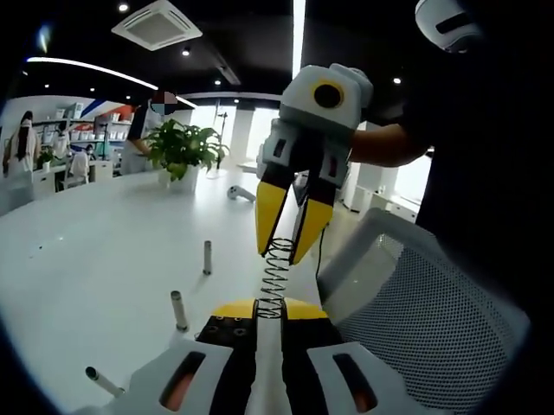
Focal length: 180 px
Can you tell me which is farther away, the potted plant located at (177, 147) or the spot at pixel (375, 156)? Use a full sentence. Given the potted plant located at (177, 147) and the spot at pixel (375, 156), the farther one from the lens is the potted plant located at (177, 147).
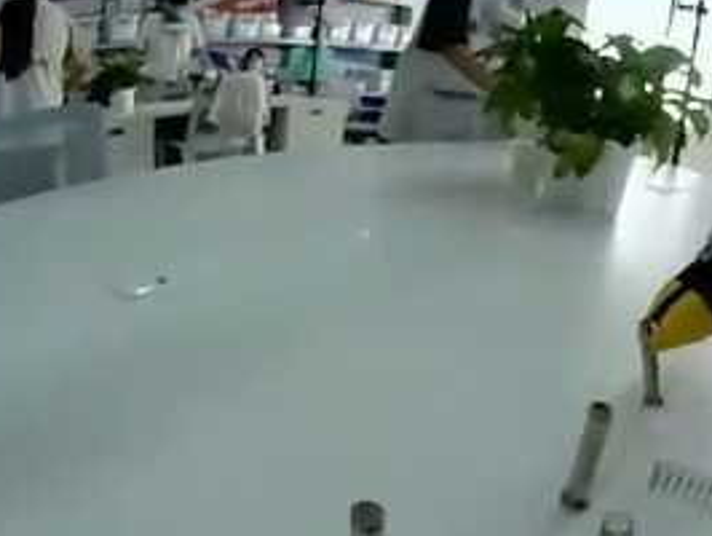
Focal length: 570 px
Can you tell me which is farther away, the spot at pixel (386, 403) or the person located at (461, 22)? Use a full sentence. Given the spot at pixel (386, 403) and the person located at (461, 22), the farther one from the lens is the person located at (461, 22).
